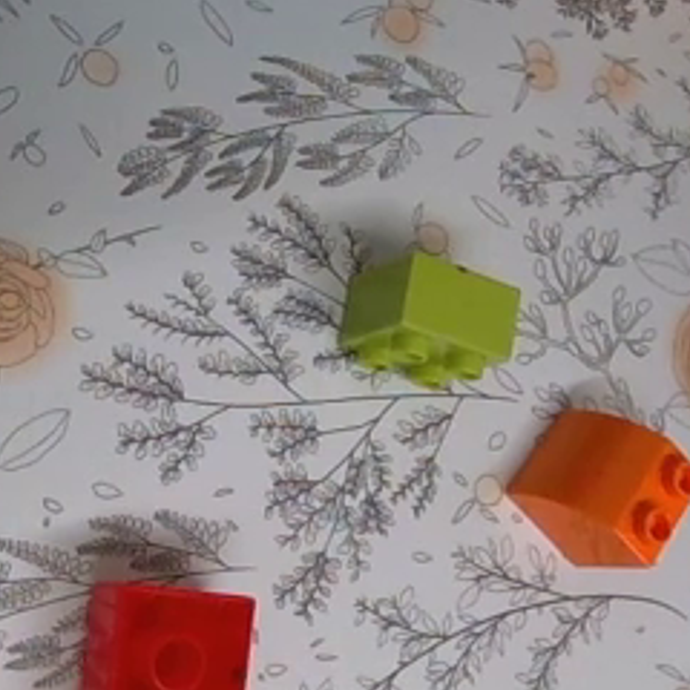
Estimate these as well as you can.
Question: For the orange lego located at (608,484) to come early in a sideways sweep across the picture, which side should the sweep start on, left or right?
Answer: right

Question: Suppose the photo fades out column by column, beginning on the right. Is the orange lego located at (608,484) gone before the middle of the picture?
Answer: yes

